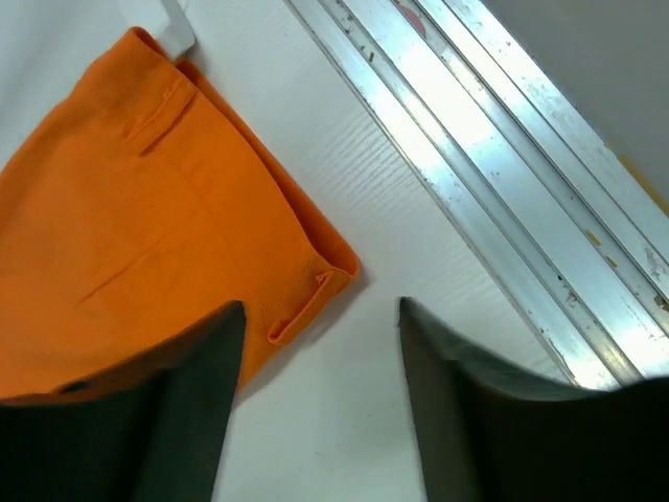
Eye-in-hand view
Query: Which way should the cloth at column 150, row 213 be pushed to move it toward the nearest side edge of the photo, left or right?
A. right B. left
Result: B
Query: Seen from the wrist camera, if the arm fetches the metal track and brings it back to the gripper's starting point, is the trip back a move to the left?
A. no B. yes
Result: B
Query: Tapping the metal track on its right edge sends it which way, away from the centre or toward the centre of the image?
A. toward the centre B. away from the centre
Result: A
